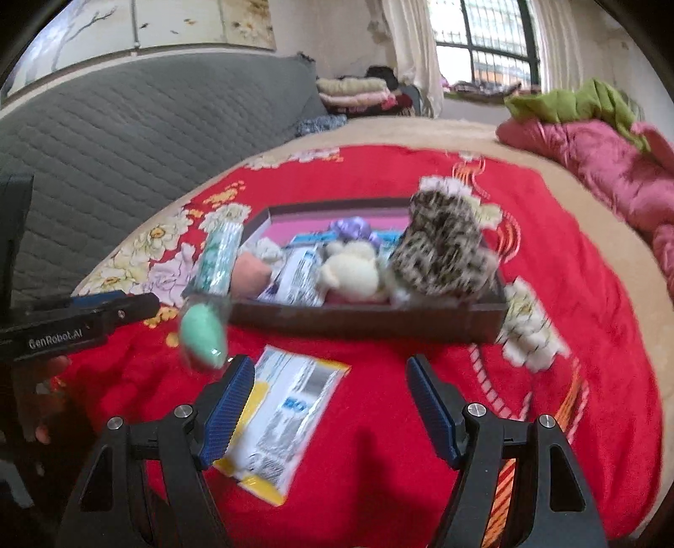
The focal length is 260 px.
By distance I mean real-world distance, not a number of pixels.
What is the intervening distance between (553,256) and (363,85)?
1830 mm

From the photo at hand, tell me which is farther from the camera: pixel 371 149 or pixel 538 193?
pixel 371 149

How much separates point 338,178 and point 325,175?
0.142 ft

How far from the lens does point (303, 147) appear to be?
88.5cm

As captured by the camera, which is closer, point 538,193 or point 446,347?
point 446,347

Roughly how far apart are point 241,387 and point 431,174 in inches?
20.52

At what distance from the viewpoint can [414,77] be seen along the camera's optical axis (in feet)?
5.923

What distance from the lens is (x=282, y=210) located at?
1.308 ft

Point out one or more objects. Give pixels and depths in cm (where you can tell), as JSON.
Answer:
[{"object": "leopard scrunchie", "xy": [442, 249], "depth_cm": 17.4}, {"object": "bagged mint sponge", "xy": [202, 332], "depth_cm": 18.8}, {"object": "green cloth", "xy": [581, 98]}, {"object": "cream plush toy", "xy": [349, 269], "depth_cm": 21.2}, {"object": "peach sponge", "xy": [250, 274], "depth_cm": 23.8}, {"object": "shallow brown box", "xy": [362, 316], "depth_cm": 19.0}]

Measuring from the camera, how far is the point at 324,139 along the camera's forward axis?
95.7cm

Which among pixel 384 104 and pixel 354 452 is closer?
pixel 354 452

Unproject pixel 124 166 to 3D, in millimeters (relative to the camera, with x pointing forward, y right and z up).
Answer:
(474, -560, 329)

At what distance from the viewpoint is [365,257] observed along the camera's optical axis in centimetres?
22.7

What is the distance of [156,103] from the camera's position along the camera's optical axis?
0.513 metres

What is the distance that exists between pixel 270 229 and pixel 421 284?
0.288 meters

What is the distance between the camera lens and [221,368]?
197 mm

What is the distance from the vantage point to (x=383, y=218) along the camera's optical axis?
1.175 ft

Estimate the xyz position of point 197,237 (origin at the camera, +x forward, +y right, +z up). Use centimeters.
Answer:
(39.5, -23.0, 8.8)
